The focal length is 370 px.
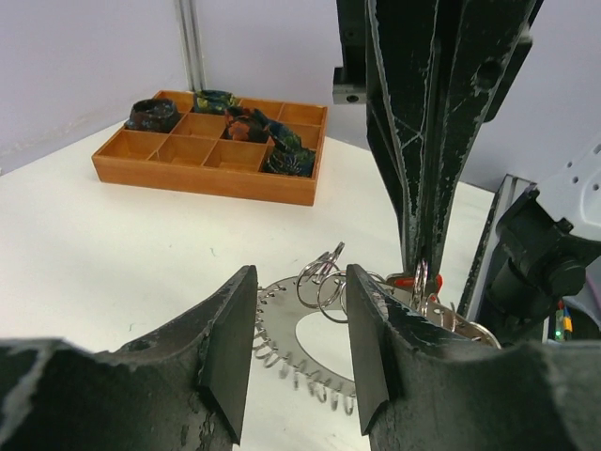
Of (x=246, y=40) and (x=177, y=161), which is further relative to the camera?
(x=246, y=40)

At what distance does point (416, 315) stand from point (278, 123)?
50.8cm

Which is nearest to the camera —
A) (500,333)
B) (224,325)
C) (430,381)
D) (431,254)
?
(430,381)

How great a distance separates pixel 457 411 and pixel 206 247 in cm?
47.3

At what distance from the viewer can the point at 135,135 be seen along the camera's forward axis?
615 mm

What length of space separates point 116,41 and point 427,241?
0.778m

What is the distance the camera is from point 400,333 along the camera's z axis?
0.080 m

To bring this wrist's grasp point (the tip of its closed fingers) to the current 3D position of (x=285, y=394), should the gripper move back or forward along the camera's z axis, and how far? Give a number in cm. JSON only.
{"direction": "forward", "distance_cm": 20.8}

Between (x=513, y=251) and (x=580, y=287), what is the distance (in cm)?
6.9

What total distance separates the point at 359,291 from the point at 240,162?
21.23 inches

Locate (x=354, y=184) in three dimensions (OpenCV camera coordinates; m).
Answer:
(0.082, -0.068, 0.624)

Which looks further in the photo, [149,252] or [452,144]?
[149,252]

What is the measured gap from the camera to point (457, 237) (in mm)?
541

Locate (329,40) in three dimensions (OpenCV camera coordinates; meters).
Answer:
(0.043, -0.348, 0.689)

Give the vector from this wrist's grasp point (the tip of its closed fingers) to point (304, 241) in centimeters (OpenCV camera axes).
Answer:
(0.0, 0.3, 36.7)

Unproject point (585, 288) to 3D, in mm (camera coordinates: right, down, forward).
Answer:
(364, 83, 472)

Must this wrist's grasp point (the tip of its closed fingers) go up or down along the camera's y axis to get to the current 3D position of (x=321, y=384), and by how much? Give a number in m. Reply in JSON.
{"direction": "down", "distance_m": 0.141}

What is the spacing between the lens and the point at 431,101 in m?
0.123

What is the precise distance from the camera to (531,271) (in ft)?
1.157

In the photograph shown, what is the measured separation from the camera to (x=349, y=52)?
16.8cm

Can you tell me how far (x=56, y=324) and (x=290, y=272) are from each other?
0.269 metres

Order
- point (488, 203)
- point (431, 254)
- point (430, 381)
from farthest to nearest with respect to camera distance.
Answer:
point (488, 203)
point (431, 254)
point (430, 381)

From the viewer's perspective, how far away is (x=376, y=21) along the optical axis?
110 mm

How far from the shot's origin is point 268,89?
2.691 feet

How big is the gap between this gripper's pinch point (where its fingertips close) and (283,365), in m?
0.263

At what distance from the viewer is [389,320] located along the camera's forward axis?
0.292ft
